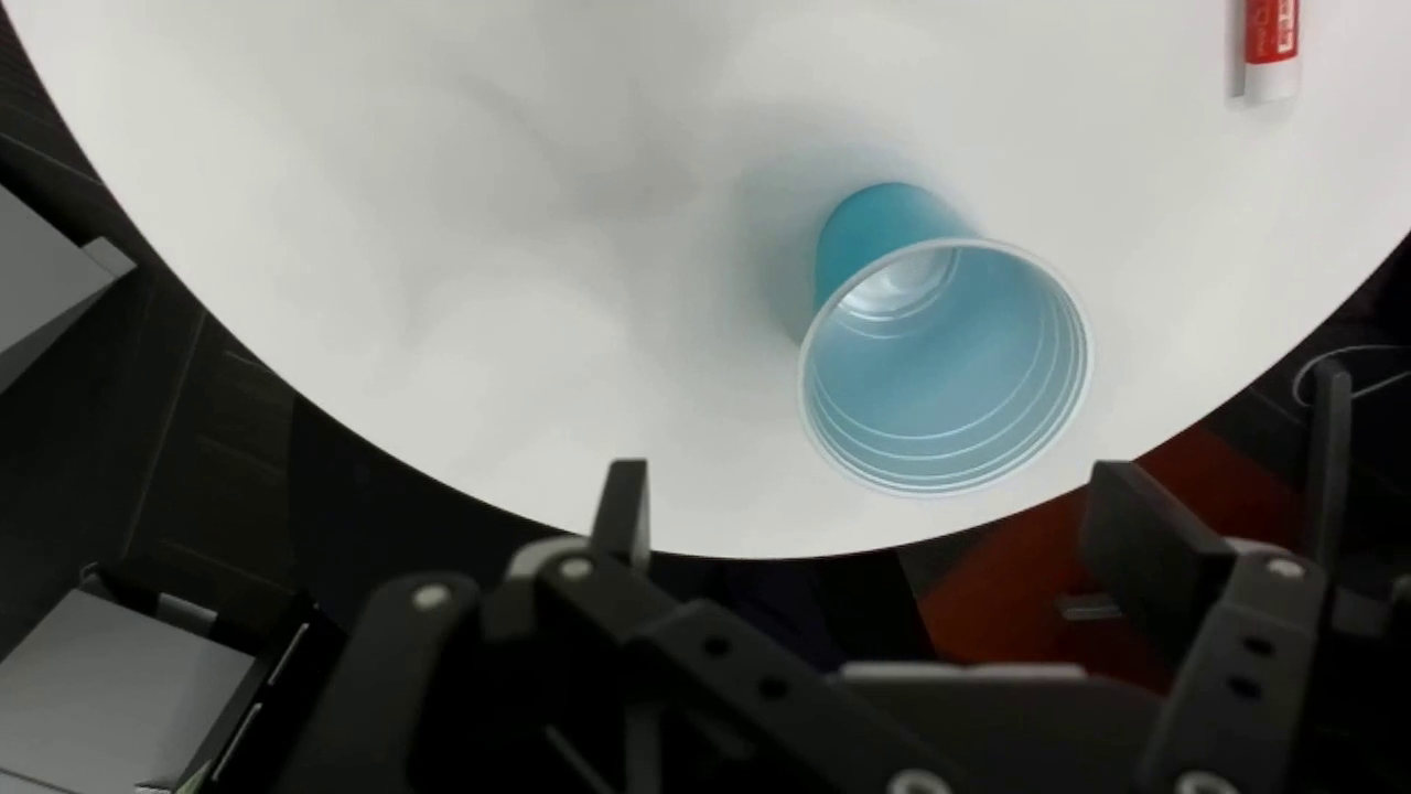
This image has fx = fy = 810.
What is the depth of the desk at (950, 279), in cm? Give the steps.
Real size ≈ 54.3 cm
Edges: (183, 279), (1364, 279)
Size in the image = 1364 - 183 = 1181 px
Depth = focal length × real size / size in the image = 810 × 54.3 / 1181 = 37.2 cm
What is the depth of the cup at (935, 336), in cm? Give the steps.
Real size ≈ 10.3 cm
Edges: (847, 469), (997, 245)
Size in the image = √((997 - 847)² + (469 - 245)²) = 270 px
Depth = focal length × real size / size in the image = 810 × 10.3 / 270 = 30.9 cm
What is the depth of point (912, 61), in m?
0.32
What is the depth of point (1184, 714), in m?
0.08
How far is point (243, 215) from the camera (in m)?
0.36
